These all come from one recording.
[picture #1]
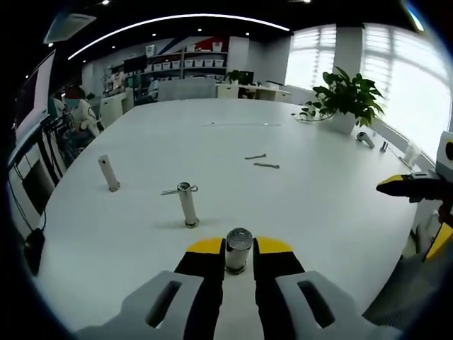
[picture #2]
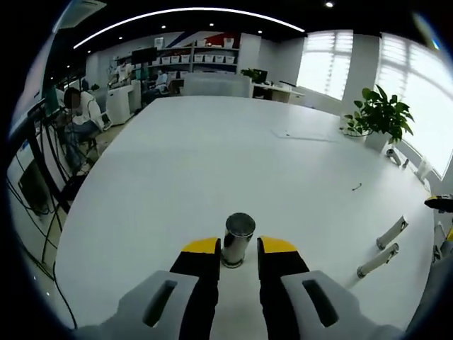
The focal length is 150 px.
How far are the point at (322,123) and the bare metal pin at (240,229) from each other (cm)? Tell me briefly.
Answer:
It comes to 77.0 cm.
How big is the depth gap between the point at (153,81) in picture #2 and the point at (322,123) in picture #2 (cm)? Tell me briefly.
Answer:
The gap is 250.5 cm.
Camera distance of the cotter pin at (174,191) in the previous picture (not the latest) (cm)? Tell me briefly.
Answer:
Depth: 14.6 cm.
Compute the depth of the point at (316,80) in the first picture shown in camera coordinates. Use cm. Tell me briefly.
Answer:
It's about 245.3 cm away.
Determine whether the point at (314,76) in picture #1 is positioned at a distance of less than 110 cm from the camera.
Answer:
no
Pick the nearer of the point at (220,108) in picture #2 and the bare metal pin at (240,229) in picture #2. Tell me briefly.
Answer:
Should be the bare metal pin at (240,229) in picture #2.
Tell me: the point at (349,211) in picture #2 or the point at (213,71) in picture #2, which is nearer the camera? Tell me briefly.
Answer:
The point at (349,211) in picture #2 is closest.
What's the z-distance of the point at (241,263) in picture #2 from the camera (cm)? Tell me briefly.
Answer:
That's 12.8 cm.
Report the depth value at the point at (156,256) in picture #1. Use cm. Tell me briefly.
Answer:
The camera is 13.4 cm from the point at (156,256) in picture #1.
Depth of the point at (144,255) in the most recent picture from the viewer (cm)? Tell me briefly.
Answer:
It's roughly 11.5 cm from the lens.
